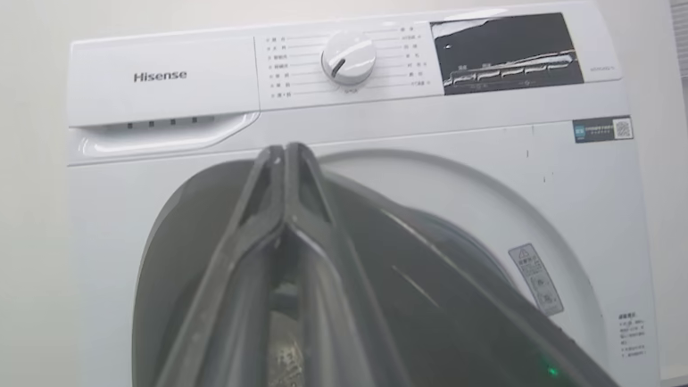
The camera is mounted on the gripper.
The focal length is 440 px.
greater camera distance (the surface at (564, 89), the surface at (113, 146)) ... The surface at (564, 89)
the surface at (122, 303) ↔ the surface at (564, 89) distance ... 51 cm
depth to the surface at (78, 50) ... 41 cm
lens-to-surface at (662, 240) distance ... 117 cm
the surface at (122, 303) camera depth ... 43 cm
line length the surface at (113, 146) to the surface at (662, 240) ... 127 cm
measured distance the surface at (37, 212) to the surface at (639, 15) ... 153 cm
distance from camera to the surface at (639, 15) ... 112 cm
